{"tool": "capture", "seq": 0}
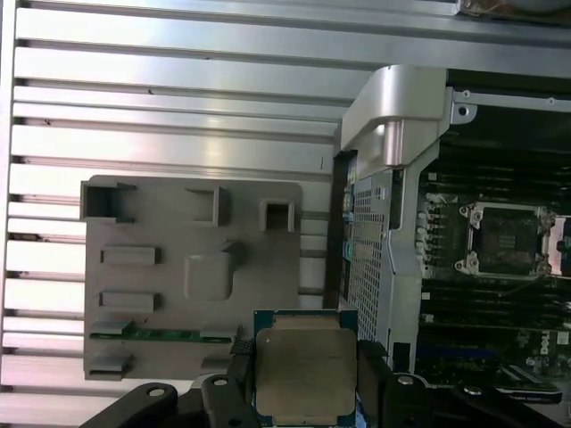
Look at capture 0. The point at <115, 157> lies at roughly 0.363 m from the camera.
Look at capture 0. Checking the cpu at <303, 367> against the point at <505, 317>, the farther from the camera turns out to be the point at <505, 317>.
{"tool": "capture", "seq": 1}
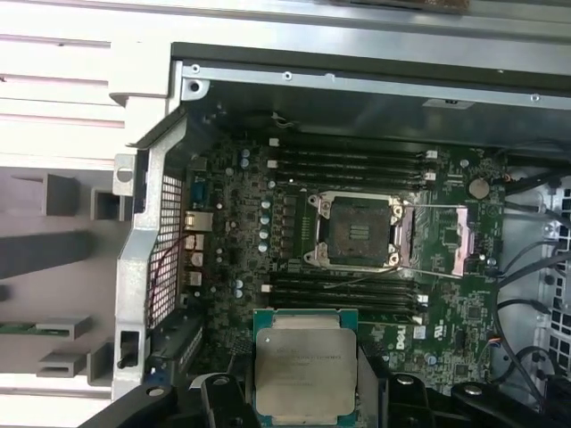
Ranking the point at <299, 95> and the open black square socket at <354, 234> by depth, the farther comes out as the open black square socket at <354, 234>.
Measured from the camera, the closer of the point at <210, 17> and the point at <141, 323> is the point at <141, 323>.
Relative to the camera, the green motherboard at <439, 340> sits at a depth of 0.349 m.
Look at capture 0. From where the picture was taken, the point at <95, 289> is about 0.357 m away.
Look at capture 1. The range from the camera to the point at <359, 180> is 0.342 m.
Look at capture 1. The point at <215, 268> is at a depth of 0.340 m.
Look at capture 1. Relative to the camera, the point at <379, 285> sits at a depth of 0.344 m.
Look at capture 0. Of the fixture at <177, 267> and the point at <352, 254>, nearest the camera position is the point at <352, 254>.
